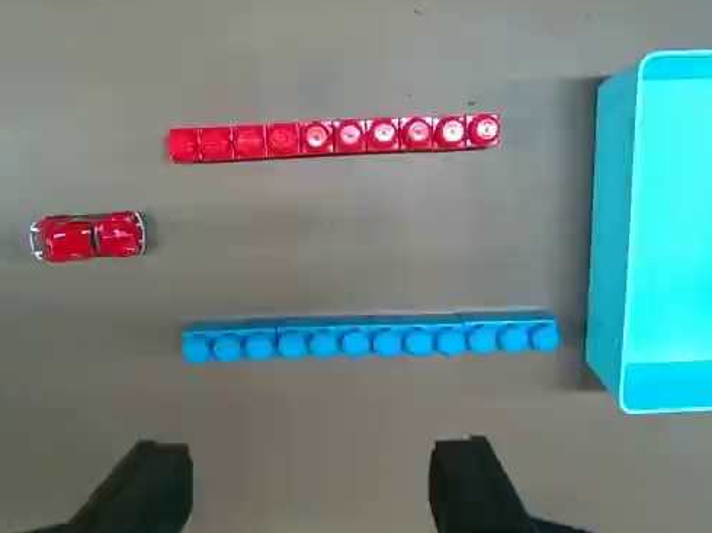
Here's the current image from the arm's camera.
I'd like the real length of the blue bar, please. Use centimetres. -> 38.0 cm.
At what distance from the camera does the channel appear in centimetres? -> 58.4 cm.
